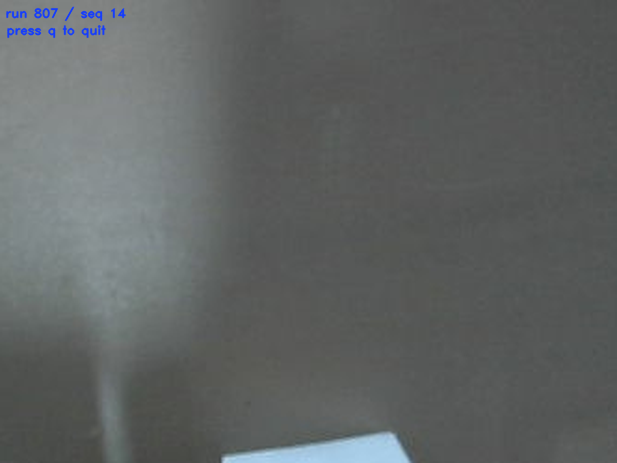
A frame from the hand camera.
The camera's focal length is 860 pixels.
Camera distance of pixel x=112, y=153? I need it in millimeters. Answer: 150mm
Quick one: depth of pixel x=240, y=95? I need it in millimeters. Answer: 150mm
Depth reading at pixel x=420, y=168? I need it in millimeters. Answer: 155mm
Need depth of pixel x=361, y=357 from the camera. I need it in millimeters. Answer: 159mm
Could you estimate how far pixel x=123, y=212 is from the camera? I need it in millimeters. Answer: 151mm
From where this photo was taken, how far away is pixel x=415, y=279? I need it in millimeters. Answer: 158mm
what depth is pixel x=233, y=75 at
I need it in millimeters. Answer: 150mm
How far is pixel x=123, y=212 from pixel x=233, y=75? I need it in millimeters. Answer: 31mm
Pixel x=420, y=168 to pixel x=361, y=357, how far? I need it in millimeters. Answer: 36mm
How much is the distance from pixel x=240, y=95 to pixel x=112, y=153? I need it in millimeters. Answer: 25mm
